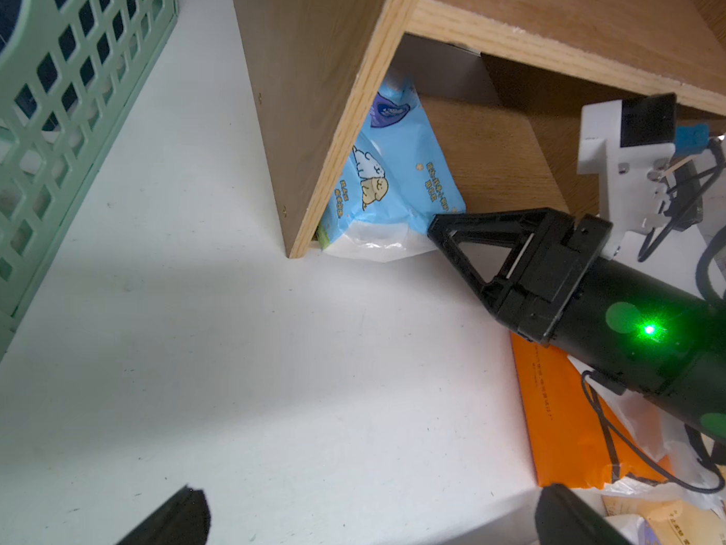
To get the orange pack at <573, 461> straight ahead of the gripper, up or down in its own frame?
down
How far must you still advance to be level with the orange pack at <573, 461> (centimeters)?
11.4 centimeters
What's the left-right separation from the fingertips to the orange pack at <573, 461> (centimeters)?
right by 14.2 centimeters
